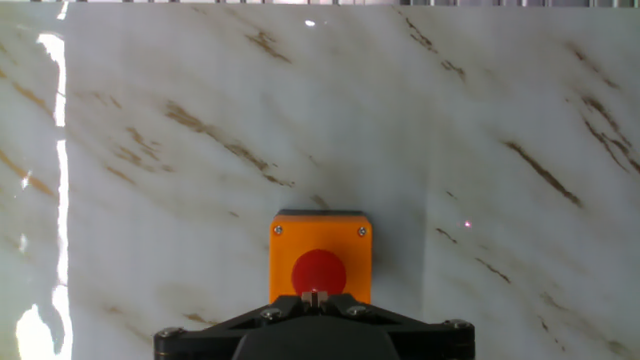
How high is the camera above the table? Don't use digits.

thirty-nine centimetres

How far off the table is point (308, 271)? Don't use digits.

nine centimetres

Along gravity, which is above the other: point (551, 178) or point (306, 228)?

point (306, 228)

